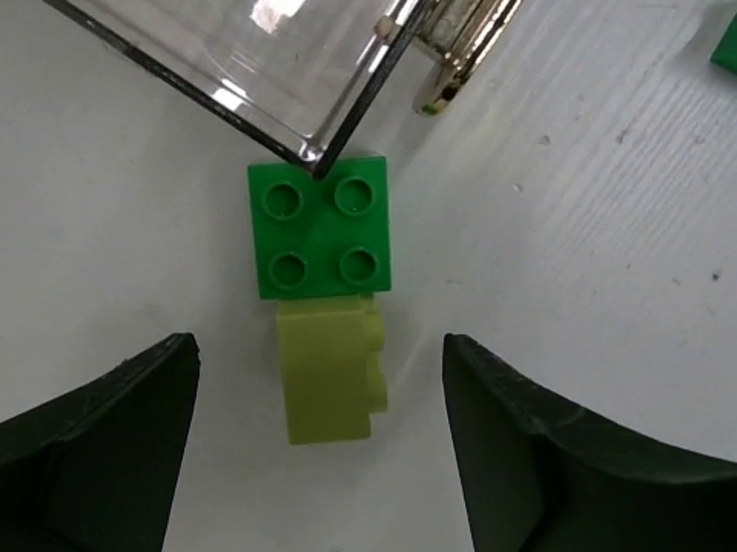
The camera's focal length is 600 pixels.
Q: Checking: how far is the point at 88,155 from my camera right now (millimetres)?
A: 146
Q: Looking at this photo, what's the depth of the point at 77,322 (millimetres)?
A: 157
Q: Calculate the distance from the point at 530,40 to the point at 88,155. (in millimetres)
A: 113
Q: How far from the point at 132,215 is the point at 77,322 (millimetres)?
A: 34
